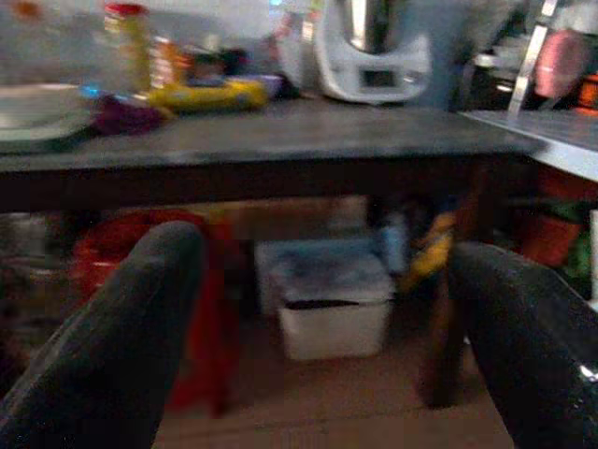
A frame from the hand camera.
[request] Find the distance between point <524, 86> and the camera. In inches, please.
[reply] 36.7 in
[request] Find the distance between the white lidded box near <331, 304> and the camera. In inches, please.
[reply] 39.3 in
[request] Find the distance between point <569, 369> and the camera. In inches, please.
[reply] 2.3 in
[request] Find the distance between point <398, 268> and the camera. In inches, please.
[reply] 44.6 in
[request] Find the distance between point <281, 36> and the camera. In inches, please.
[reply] 42.1 in
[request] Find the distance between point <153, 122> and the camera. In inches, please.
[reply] 28.0 in
